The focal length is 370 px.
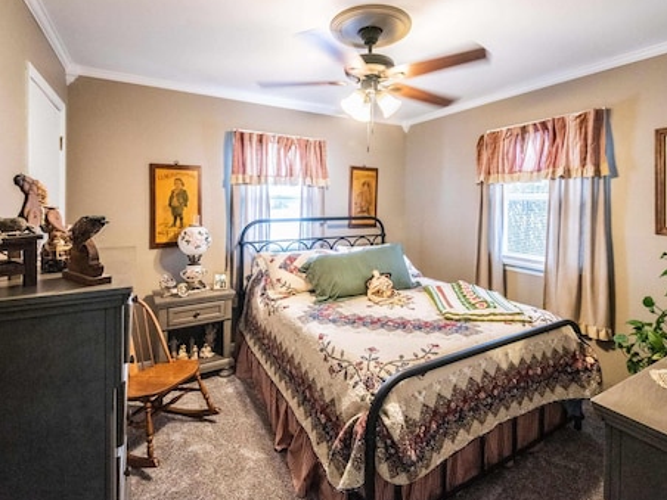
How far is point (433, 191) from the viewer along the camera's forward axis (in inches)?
163

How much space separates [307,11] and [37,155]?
1734 millimetres

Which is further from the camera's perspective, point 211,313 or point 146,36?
point 211,313

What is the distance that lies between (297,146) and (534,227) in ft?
7.77

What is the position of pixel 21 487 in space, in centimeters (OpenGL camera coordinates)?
(-75, -57, -101)

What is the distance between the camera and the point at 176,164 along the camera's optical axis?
10.9ft

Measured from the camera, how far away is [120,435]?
1.18 metres

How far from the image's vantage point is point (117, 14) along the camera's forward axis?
7.08ft

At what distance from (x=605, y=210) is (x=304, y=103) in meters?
2.84

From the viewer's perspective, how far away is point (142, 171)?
3231 mm

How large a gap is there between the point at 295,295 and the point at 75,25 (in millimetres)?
2186

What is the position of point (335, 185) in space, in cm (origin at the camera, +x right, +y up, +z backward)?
(5, 72, -408)

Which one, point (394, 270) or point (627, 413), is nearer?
point (627, 413)

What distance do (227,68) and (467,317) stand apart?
8.26 feet

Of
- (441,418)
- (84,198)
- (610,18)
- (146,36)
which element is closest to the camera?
(441,418)

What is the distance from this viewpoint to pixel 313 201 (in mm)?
3871

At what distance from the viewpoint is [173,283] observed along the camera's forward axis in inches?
128

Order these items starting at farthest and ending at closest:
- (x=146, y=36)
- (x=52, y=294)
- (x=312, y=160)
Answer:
(x=312, y=160)
(x=146, y=36)
(x=52, y=294)

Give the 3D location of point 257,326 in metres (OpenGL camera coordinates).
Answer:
(-0.56, -0.58, -2.94)

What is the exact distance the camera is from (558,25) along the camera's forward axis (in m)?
2.03

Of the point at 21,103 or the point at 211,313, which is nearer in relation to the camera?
the point at 21,103

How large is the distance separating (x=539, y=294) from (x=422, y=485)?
2105mm

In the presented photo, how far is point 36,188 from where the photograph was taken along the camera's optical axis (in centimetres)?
181
